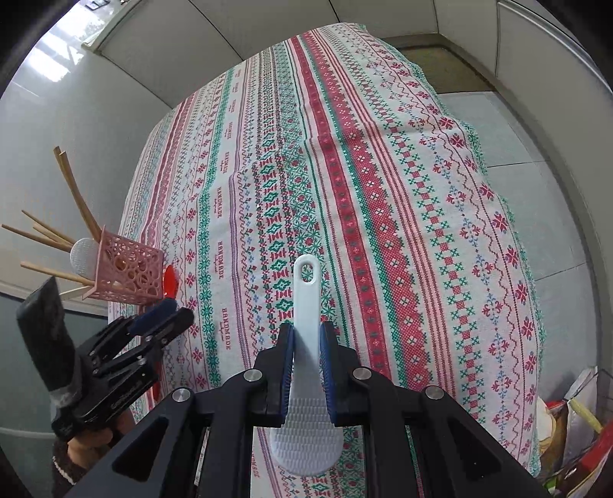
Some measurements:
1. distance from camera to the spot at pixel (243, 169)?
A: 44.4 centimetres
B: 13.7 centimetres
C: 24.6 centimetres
C
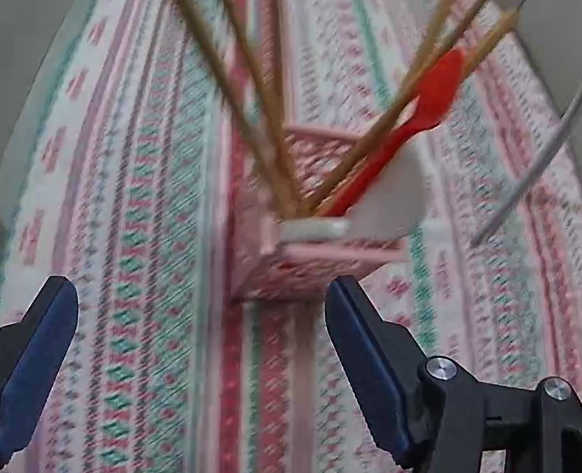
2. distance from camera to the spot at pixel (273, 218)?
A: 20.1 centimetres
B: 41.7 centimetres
A
